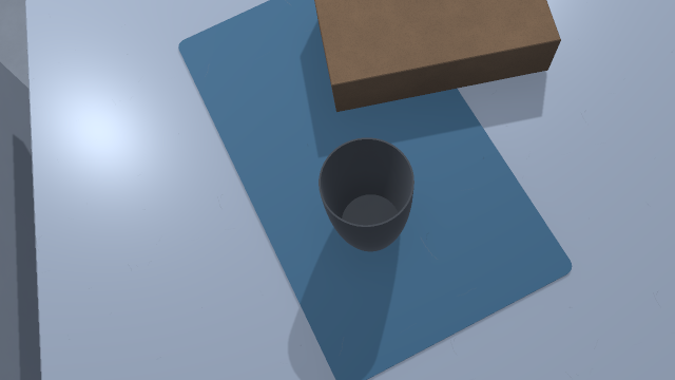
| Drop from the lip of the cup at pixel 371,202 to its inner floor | 104 mm |
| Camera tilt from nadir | 21° |
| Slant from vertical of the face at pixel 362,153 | 1° |
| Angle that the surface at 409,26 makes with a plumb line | 90° |
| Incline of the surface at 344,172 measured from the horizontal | 87° |
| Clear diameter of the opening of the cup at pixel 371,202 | 71 mm |
